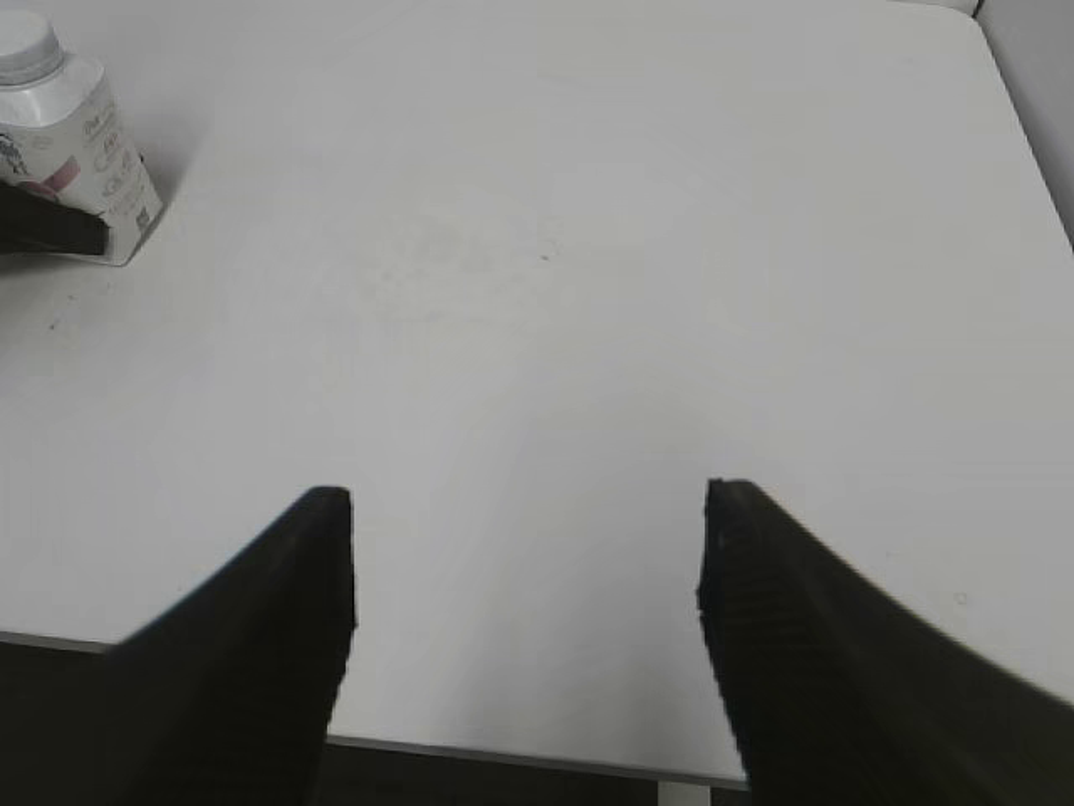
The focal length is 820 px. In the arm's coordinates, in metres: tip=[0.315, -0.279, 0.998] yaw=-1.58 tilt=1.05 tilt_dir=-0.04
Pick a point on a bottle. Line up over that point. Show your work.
Bottle: pixel (76, 151)
Going straight down, the gripper lands at: (493, 803)
Error right in the picture ≈ -0.203 m
Error up in the picture ≈ 0.269 m
Picture right, in the arm's axes = (cos(yaw), sin(yaw)) = (cos(-1.58), sin(-1.58)) = (-0.009, -1.000)
Picture up, in the arm's axes = (-sin(yaw), cos(yaw)) = (1.000, -0.009)
Move = error right × picture right + error up × picture up = -0.203 × (-0.009, -1.000) + 0.269 × (1.000, -0.009) = (0.271, 0.201) m
Target = tip + move = (0.315, -0.279) + (0.271, 0.201) = (0.586, -0.078) m
Distance to move = √(0.271² + 0.201²) = 0.337 m
Lined up before the move (within 0.02 m)? 0.337 ≥ 0.02, so no
